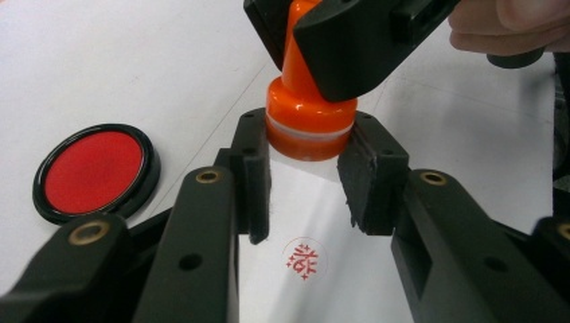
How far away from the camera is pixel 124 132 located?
0.185 metres

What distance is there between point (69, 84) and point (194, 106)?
109mm

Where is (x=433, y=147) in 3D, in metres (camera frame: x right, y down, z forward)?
(0.095, -0.009, 0.185)

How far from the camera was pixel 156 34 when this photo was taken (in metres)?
0.260

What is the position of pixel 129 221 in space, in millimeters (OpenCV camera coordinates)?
(-88, 34, 165)

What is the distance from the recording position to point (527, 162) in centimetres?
17.7

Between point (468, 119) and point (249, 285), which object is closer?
point (249, 285)

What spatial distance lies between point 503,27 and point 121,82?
0.804 feet

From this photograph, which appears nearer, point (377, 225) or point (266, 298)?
point (377, 225)

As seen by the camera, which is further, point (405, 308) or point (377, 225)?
point (405, 308)

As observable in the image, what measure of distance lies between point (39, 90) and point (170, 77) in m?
0.102

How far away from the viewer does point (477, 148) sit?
18.3 centimetres

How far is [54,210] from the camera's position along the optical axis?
157 mm

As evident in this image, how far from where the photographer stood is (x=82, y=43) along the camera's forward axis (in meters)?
0.257

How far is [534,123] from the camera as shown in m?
0.193

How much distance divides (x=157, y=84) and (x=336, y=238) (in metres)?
0.176

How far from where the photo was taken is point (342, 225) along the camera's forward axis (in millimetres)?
160
